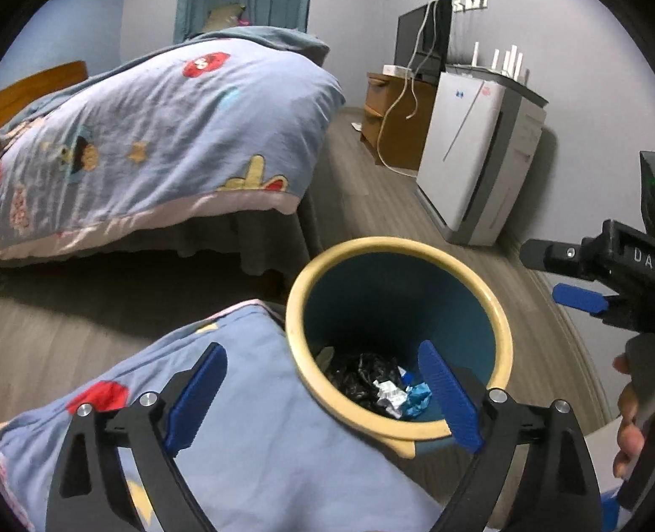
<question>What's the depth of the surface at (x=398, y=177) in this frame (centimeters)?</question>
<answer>I'd estimate 122 centimeters.</answer>
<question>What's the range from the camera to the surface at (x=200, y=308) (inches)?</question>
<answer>It's 22 inches away.</answer>
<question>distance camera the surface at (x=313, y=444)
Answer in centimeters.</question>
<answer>It's about 18 centimeters away.</answer>
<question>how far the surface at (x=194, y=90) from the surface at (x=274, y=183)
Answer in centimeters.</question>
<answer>Roughly 21 centimeters in a straight line.</answer>
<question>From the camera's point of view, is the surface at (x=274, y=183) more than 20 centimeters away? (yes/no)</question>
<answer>Yes</answer>
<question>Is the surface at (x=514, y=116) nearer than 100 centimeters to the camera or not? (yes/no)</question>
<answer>Yes</answer>
